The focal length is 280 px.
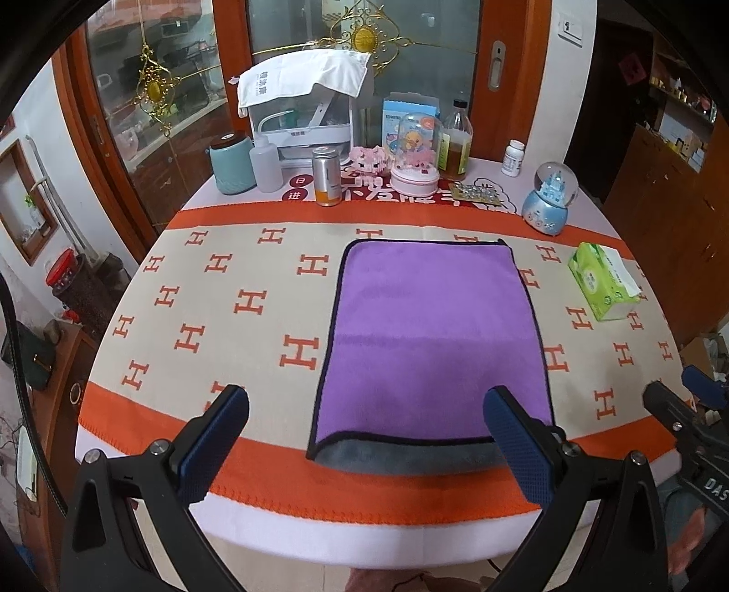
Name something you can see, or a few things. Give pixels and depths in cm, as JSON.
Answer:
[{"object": "purple towel", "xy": [433, 337], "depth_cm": 34.7}, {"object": "can", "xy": [327, 175], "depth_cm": 47.2}, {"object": "grey underside", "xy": [401, 458], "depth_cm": 25.1}, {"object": "white appliance", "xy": [300, 105], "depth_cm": 51.4}, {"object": "teal jar", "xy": [231, 162], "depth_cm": 50.9}]

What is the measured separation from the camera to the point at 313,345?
0.347 meters

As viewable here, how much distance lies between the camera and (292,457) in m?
0.266

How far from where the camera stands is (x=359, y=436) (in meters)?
0.263

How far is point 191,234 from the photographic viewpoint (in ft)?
1.618

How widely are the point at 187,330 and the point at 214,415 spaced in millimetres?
347

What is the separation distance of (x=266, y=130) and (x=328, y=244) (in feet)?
1.206

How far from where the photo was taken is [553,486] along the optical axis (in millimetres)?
53

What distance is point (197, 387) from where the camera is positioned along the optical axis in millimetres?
309

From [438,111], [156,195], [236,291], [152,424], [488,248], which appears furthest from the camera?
[156,195]

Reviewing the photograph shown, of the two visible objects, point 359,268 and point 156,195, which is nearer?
point 359,268

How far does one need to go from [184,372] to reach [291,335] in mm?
164

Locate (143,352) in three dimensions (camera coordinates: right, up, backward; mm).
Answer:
(-342, -69, -334)

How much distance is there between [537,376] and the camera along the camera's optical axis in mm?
309

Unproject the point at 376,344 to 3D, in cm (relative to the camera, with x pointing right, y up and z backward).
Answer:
(1.7, -4.4, -34.2)

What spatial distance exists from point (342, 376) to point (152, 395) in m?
0.274

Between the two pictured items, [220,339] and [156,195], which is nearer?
[220,339]

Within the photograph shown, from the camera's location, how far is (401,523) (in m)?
0.222
